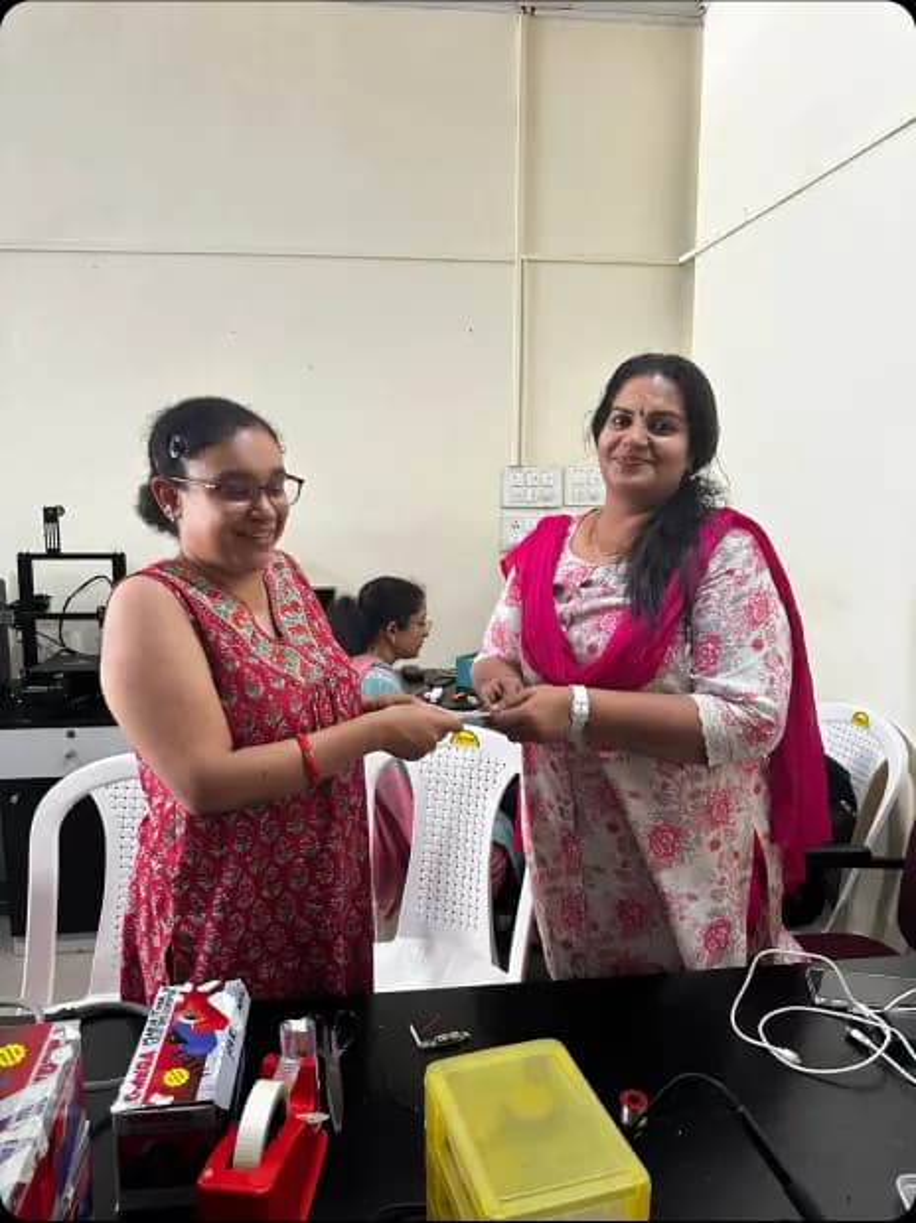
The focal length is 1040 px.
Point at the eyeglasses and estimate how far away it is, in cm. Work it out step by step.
Position in the image: (249, 488)
Edges: (168, 478), (301, 492)
Size in the image = sqrt((301 - 168)^2 + (492 - 478)^2) = 134 px
Physical size: about 14.8 cm
Depth = focal length * physical size / size in the image = 1040 * 14.8 / 134 = 114.9 cm
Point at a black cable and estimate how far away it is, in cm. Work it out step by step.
Position in the image: (753, 1135)
Edges: (668, 1081), (826, 1216)
Size in the image = sqrt((826 - 668)^2 + (1216 - 1081)^2) = 208 px
Physical size: about 19.6 cm
Depth = focal length * physical size / size in the image = 1040 * 19.6 / 208 = 98.0 cm
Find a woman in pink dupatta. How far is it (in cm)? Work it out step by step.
Position in the image: (658, 703)
Edges: (640, 359), (670, 969)
Size in the image = sqrt((670 - 640)^2 + (969 - 359)^2) = 611 px
Physical size: about 73.3 cm
Depth = focal length * physical size / size in the image = 1040 * 73.3 / 611 = 124.8 cm
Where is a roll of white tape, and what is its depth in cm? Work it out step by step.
Position in the image: (259, 1121)
Edges: (241, 1168), (277, 1079)
Size in the image = sqrt((277 - 241)^2 + (1168 - 1079)^2) = 96 px
Physical size: about 8.3 cm
Depth = focal length * physical size / size in the image = 1040 * 8.3 / 96 = 89.9 cm
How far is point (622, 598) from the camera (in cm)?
122.3
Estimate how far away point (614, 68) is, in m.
1.217
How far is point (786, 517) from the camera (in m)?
1.305
